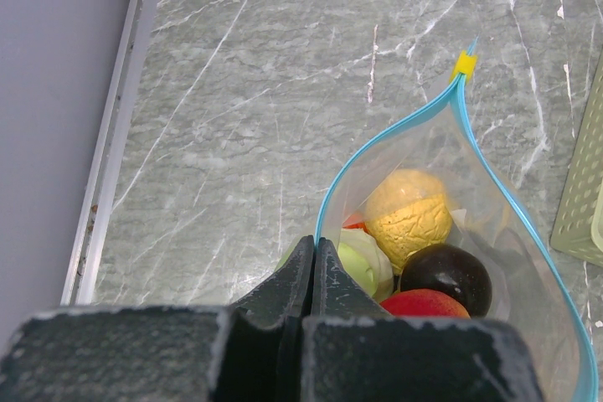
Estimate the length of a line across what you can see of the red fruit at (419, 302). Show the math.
Real size ≈ 4.7 cm
Edges: (382, 301), (461, 304)
Size in the image = sqrt((461 - 382)^2 + (304 - 301)^2) = 79 px
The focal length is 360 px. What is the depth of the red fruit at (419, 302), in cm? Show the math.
Distance = focal length * real size / size in the image = 360 * 4.7 / 79 = 21.4 cm
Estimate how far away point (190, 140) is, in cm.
40.9
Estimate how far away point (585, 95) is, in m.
0.404
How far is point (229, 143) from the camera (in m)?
0.407
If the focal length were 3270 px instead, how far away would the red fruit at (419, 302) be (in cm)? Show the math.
Distance = focal length * real size / size in the image = 3270 * 4.7 / 79 = 194.5 cm
